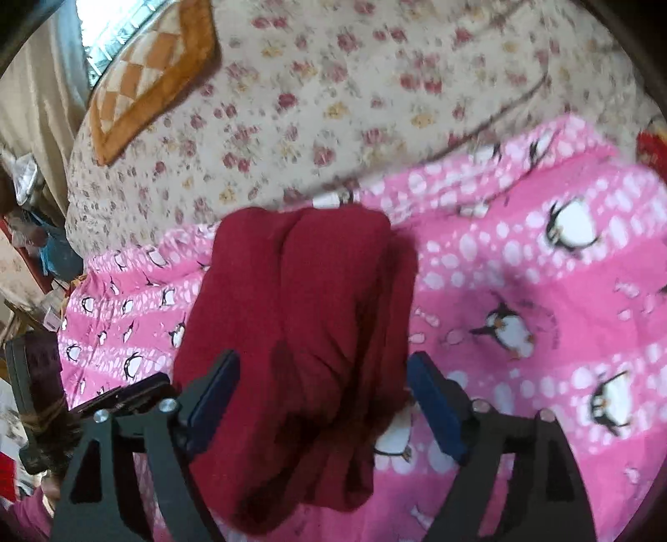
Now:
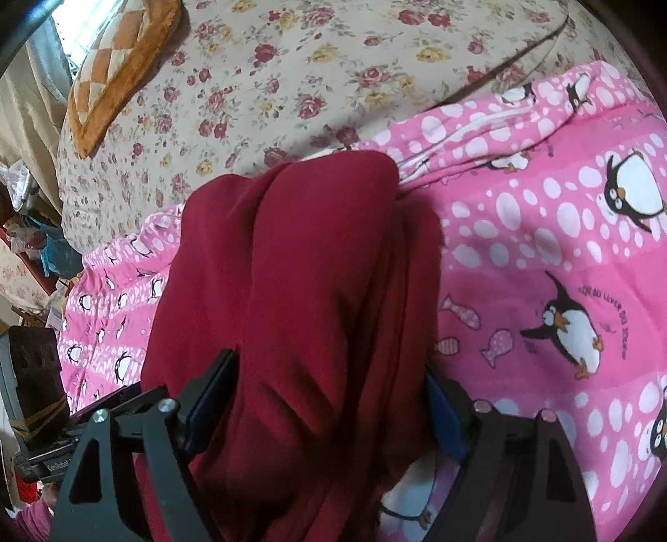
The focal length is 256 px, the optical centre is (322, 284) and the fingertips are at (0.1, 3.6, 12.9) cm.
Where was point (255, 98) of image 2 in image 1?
[276, 141]
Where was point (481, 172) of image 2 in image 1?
[450, 218]
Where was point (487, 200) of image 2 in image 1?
[452, 239]
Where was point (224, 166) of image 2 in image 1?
[247, 198]
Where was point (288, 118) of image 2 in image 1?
[304, 164]
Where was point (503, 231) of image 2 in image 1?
[462, 262]
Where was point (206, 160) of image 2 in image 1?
[229, 190]
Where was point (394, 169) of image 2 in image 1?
[385, 221]
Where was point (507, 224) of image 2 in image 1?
[466, 257]
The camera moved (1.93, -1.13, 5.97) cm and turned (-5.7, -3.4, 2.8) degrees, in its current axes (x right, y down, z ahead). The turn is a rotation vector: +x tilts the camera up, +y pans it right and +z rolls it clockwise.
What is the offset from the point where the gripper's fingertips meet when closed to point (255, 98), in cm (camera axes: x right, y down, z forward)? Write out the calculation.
Match in image 1: (276, 141)
Lens distortion: too large to triangulate
Estimated depth ≈ 20.7 cm
Right of the camera ≈ -7.0 cm
Down from the camera ≈ -19.4 cm
From the fingertips = (right, down, depth) - fingertips = (-7.0, -19.4, 20.7) - (0.1, 3.6, 12.9) = (-7.1, -23.0, 7.8) cm
Between the fingers? no
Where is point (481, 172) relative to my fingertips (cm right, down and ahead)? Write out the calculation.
Match in image 1: (450, 218)
Lens distortion: too large to triangulate
Estimated depth ≈ 14.6 cm
Right of the camera ≈ 11.5 cm
Down from the camera ≈ -8.2 cm
From the fingertips = (right, down, depth) - fingertips = (11.5, -8.2, 14.6) - (0.1, 3.6, 12.9) = (11.4, -11.8, 1.7) cm
Between the fingers? no
